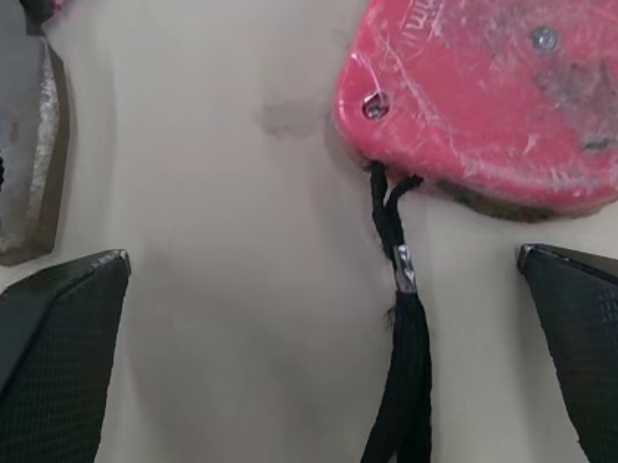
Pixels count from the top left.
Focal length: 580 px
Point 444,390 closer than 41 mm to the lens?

no

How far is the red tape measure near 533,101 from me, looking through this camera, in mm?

99 mm

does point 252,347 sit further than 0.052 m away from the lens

yes

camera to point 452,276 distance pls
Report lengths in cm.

10.5 cm

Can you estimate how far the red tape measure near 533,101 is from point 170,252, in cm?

6.8 cm

